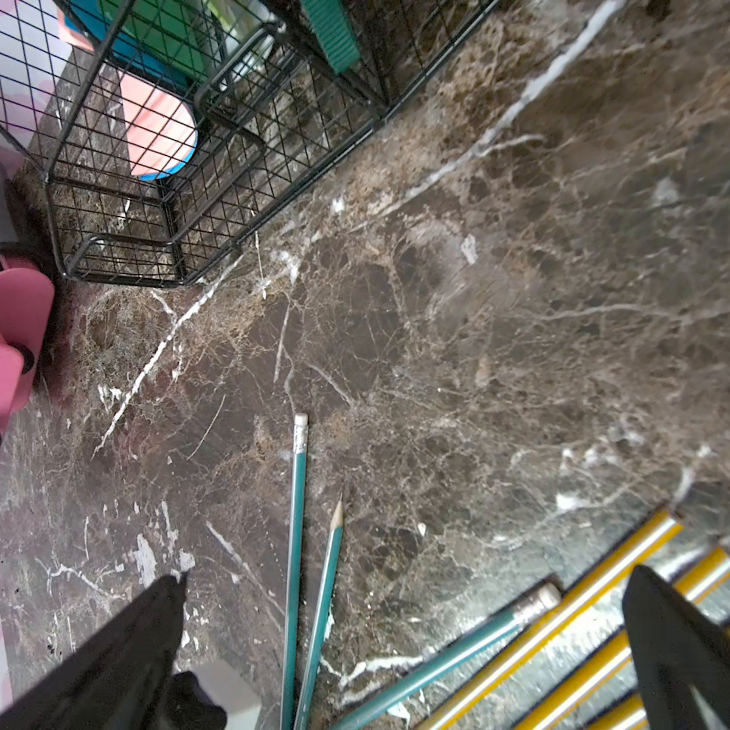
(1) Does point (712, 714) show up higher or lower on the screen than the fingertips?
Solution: Point (712, 714) is lower in the shot.
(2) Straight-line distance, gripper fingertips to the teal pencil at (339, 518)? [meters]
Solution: Right now, the teal pencil at (339, 518) is 0.131 m from the gripper tips.
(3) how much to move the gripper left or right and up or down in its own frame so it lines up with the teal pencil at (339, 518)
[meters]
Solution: The in-plane displacement from the gripper axis to the teal pencil at (339, 518) amounts to 0.028 m to the left and 0.079 m down.
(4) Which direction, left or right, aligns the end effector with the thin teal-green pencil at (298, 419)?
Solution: To center on the thin teal-green pencil at (298, 419), the arm must translate left.
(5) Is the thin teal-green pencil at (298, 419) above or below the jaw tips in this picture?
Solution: In the picture, the thin teal-green pencil at (298, 419) is above the jaw tips.
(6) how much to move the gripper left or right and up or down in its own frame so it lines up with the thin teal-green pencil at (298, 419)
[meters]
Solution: Aligning the claw with the thin teal-green pencil at (298, 419) in the end effector's frame takes 0.051 m to the left and 0.039 m down.
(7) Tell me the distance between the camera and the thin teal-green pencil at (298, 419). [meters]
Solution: The range from the camera to the thin teal-green pencil at (298, 419) is 0.228 m.
